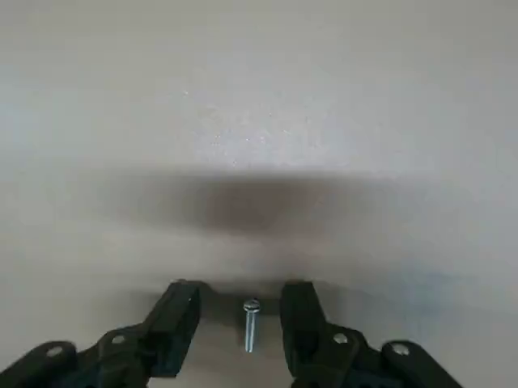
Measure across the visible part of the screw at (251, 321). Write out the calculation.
Physical size ≈ 2.9 cm
Opposite edges: (251, 299), (251, 352)
Size in pixels = 352 - 299 = 53 px
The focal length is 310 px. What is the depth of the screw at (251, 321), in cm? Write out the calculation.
Distance = focal length * physical size / size in pixels = 310 * 2.9 / 53 = 17.0 cm
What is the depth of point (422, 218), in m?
0.16
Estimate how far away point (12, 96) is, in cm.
15.8
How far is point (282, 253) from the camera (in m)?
0.16
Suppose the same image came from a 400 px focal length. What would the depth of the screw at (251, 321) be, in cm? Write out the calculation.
Distance = focal length * physical size / size in pixels = 400 * 2.9 / 53 = 21.9 cm
